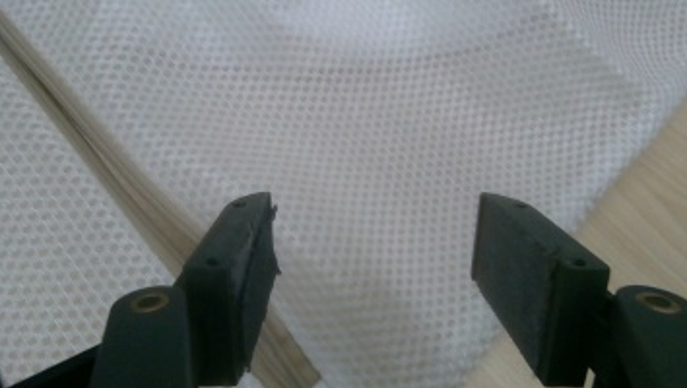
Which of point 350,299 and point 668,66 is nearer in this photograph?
point 350,299

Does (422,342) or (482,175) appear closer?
(422,342)

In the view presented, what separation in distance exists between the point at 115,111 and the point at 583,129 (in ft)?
0.668

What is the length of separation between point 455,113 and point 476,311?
0.286ft

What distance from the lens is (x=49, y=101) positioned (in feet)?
0.559

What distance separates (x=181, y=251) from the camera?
152 mm

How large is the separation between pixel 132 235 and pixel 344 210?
3.09 inches

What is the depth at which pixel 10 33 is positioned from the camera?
182 mm

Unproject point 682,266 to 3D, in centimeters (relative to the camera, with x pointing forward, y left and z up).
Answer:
(17.6, -14.0, -3.0)

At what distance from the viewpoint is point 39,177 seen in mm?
154

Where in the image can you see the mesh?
(371,107)

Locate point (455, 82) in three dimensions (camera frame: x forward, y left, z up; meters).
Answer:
(0.198, -0.052, 0.052)

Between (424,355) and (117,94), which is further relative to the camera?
(117,94)

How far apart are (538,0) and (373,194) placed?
5.52 inches

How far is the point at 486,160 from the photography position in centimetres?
18.3

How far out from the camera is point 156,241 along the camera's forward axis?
152mm

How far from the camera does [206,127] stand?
174mm

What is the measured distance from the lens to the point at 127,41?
180mm
